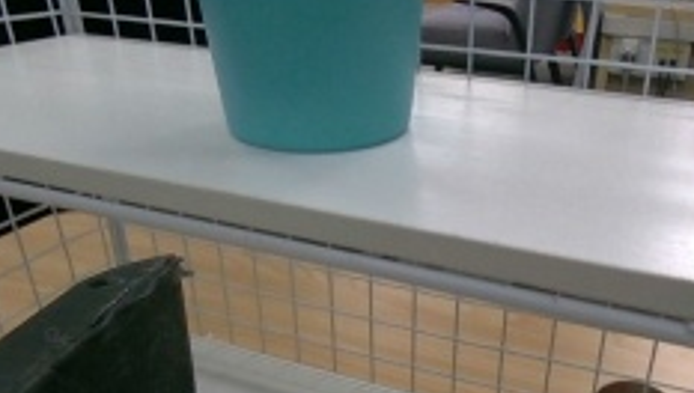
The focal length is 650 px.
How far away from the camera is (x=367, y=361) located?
0.42 meters

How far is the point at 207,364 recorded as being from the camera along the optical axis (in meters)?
0.41

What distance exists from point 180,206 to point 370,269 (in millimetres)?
56

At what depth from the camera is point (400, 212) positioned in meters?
0.16

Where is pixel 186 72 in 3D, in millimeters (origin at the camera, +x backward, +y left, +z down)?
(-300, 68, -53)

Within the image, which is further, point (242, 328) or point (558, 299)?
point (242, 328)

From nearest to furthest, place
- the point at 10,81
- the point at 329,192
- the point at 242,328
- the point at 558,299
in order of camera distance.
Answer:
1. the point at 558,299
2. the point at 329,192
3. the point at 10,81
4. the point at 242,328

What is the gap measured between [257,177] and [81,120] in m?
0.09

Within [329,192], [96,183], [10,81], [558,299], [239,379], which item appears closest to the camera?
[558,299]

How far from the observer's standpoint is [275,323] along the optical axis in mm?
470

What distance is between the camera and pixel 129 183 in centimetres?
18.8

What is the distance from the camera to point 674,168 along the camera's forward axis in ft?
0.59

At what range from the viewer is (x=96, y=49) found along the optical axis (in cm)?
35.4

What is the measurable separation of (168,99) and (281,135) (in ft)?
0.26

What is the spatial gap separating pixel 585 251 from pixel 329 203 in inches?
2.48

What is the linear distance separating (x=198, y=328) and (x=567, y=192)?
0.36m

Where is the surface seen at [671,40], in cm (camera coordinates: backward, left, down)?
(-131.9, -69.5, -33.8)

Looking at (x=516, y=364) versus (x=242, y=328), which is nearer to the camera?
(x=516, y=364)

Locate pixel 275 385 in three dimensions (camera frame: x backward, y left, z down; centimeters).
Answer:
(-38.5, 4.1, 11.1)

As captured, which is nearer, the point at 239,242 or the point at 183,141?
the point at 239,242

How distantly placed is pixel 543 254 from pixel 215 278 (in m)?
0.43

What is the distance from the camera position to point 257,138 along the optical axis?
0.20m

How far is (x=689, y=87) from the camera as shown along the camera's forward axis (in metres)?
1.36
